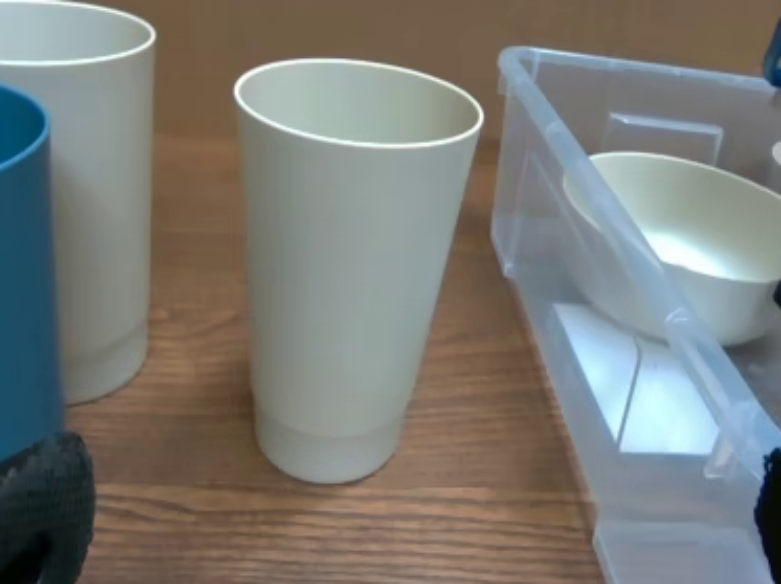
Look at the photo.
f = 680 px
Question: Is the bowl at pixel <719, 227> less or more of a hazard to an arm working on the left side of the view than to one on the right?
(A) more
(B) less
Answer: (B) less

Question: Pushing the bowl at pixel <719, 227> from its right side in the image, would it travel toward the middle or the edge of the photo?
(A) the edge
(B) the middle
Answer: (B) the middle

